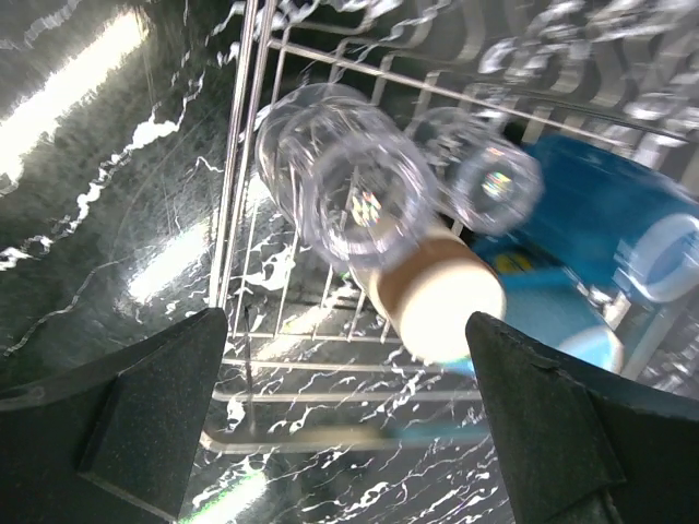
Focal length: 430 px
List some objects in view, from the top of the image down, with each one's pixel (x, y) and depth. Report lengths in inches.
- clear glass cup: [487, 183], 8.9 in
- blue cup: [617, 223], 8.9 in
- metal wire dish rack: [288, 311], 13.5 in
- light blue container: [563, 319], 10.4 in

